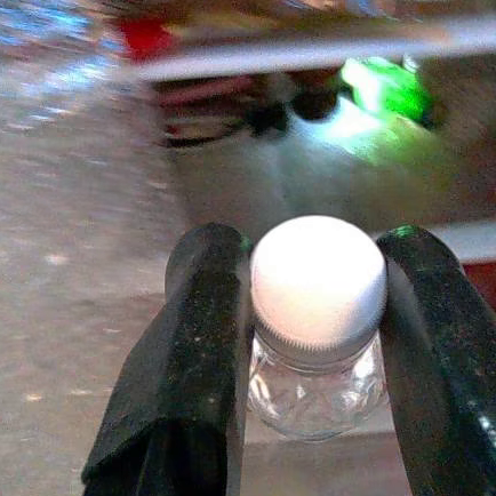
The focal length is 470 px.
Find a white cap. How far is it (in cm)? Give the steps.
Pixel: (318, 269)
Opposite edges: (318, 216), (318, 365)
Apparent size = 365 - 216 = 149 px
Actual size: about 2.8 cm
Distance = focal length * actual size / apparent size = 470 * 2.8 / 149 = 8.8 cm
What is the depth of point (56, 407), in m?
0.219
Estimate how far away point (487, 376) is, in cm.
5.8
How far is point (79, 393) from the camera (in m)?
0.223
